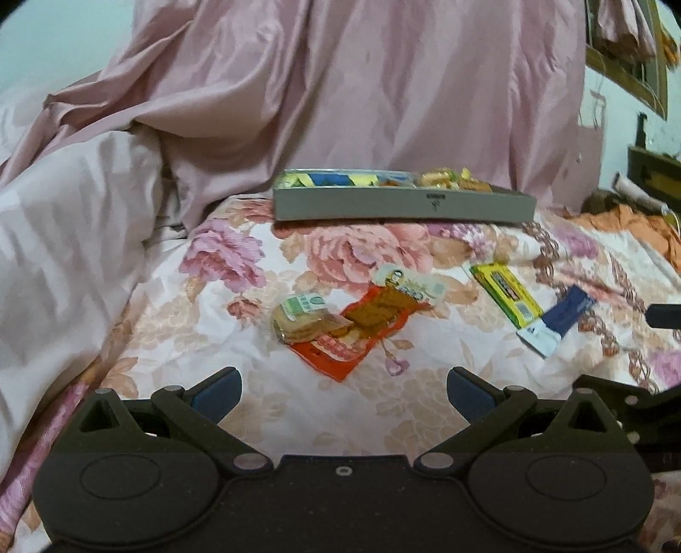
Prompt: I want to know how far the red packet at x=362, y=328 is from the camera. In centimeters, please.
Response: 28.4 cm.

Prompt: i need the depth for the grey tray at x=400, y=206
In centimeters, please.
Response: Somewhere near 33.9 cm.

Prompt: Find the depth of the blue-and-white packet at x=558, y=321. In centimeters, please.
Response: Maybe 29.5 cm.

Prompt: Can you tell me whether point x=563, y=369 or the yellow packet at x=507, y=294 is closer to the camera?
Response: Point x=563, y=369.

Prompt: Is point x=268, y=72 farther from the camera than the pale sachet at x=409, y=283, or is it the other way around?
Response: That would be point x=268, y=72.

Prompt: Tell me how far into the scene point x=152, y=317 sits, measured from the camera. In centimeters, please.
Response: About 29.0 cm.

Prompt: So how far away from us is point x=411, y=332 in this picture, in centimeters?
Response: Close to 28.9 cm.

